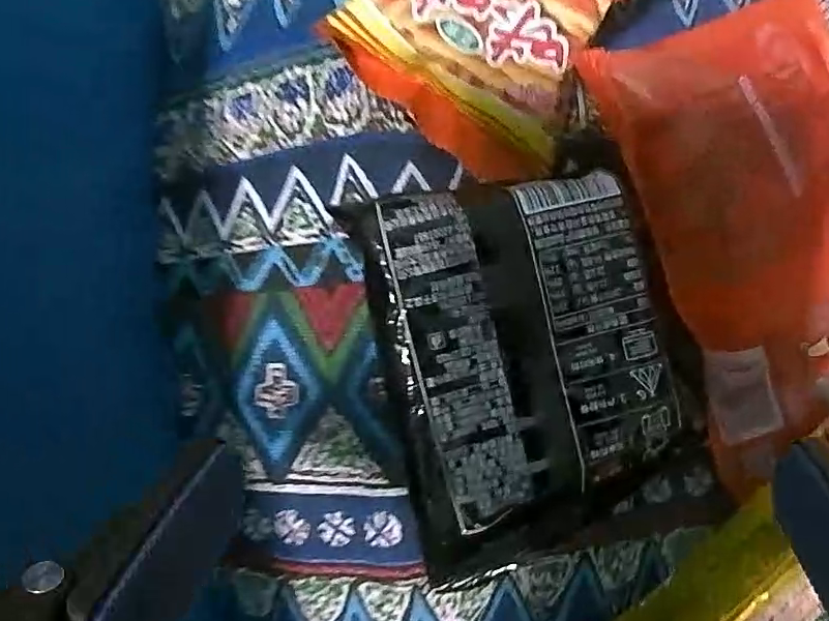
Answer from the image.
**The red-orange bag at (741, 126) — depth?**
16.7 centimetres

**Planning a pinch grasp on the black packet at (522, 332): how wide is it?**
7.6 centimetres

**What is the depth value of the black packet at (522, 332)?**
15.5 centimetres

